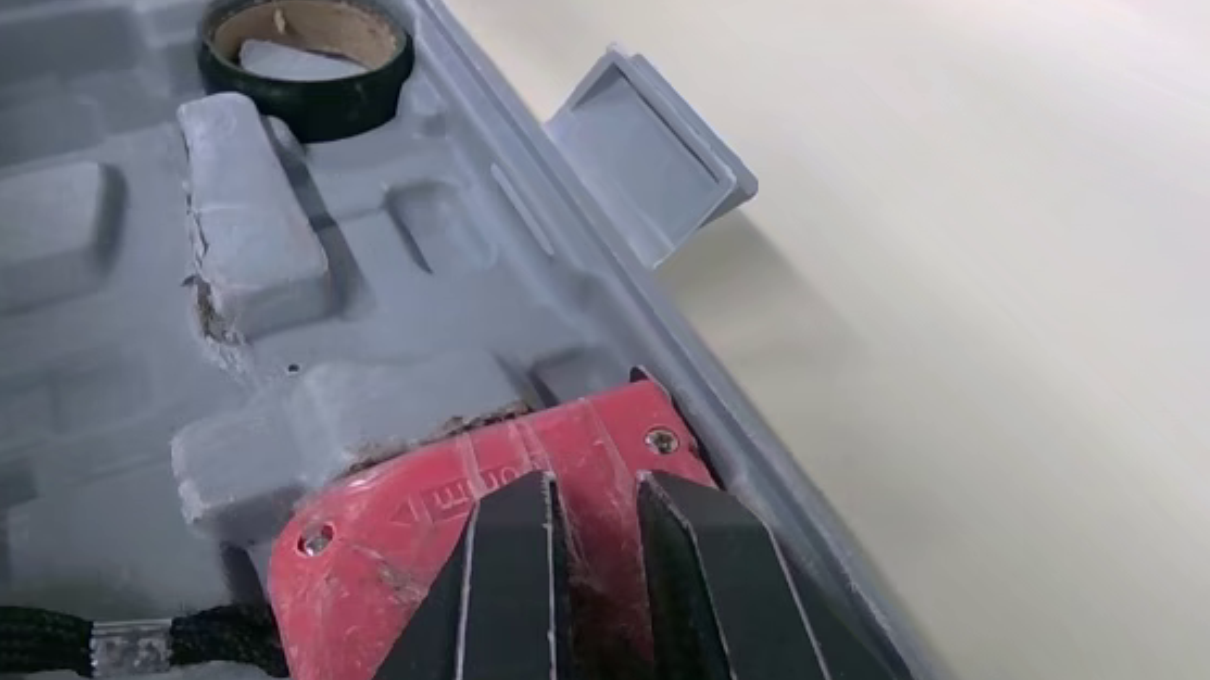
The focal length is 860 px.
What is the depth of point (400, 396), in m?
0.123
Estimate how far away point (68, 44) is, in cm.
17.0
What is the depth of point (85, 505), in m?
0.118
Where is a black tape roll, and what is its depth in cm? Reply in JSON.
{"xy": [337, 27], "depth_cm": 17.7}
